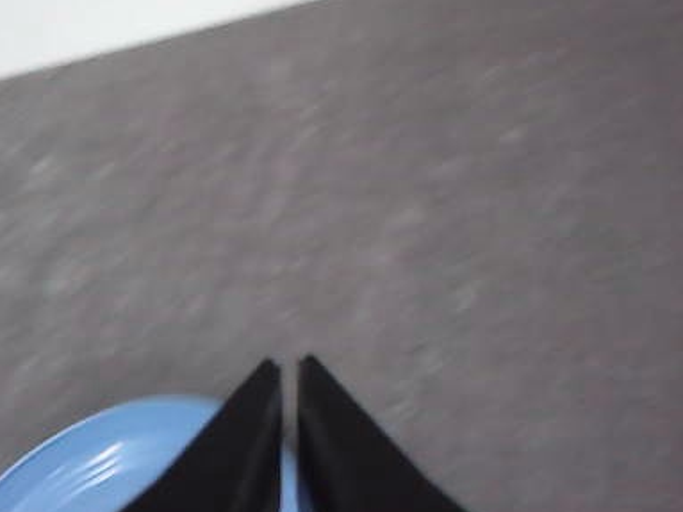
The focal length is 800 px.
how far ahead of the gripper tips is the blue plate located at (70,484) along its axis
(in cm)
about 22.4 cm
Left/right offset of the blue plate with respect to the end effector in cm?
left: 10.9 cm
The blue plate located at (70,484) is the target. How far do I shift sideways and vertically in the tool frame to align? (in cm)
left: 10.9 cm, down: 21.4 cm
